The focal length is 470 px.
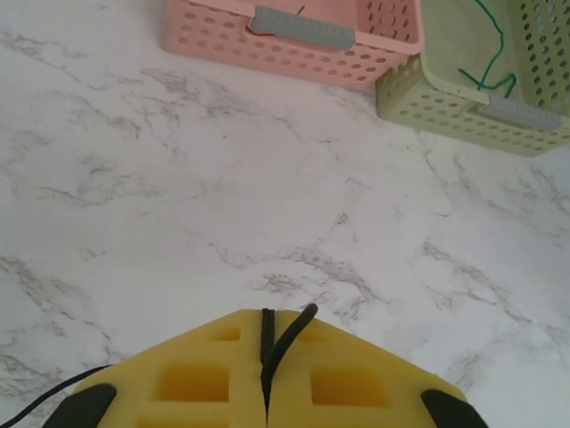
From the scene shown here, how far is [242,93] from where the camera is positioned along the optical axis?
39.8 cm

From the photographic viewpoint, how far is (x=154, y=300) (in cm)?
32.1

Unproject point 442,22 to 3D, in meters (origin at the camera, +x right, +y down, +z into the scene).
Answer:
(0.177, -0.215, 0.522)

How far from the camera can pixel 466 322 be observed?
16.27 inches

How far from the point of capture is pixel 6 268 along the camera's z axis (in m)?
0.292

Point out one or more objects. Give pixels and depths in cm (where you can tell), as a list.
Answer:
- marble table (122,145): 34.5 cm
- green strand (501,35)
- dark cable (298,318)

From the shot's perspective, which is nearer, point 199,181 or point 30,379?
point 30,379

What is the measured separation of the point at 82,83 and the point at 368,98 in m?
0.256

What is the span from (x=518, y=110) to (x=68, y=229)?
36.8 cm

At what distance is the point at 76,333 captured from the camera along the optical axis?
0.972ft

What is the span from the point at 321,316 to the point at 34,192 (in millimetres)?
225

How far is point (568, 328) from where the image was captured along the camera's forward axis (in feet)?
1.490

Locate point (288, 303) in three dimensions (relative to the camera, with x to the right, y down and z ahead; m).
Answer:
(0.002, 0.067, 0.357)

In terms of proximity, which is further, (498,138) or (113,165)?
(498,138)

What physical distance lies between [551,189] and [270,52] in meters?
0.339

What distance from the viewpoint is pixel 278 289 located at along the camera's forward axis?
357 millimetres

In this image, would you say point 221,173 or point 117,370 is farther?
point 221,173

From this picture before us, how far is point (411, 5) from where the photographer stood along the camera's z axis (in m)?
0.393
